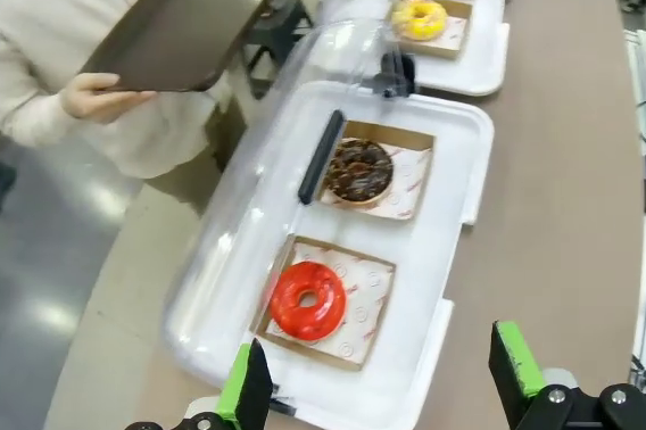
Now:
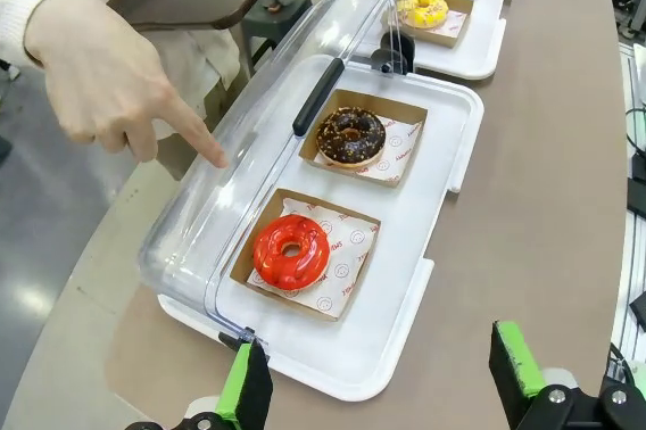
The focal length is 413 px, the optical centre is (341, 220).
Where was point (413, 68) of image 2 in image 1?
[415, 88]
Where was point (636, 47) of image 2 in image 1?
[641, 33]
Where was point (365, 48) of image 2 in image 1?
[364, 70]
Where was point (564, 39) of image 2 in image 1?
[571, 38]
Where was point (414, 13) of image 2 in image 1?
[412, 24]
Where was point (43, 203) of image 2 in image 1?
[54, 229]
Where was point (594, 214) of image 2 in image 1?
[611, 233]
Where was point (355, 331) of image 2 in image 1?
[378, 376]
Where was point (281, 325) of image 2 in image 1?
[304, 375]
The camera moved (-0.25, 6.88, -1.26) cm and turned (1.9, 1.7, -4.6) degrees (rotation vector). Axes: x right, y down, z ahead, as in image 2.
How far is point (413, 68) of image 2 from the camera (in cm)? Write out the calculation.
In image 1: (415, 88)
Lens distortion: too large to triangulate
Estimated depth: about 60.7 cm
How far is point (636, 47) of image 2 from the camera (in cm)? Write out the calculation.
In image 1: (641, 33)
Lens distortion: too large to triangulate
Estimated depth: about 81.5 cm
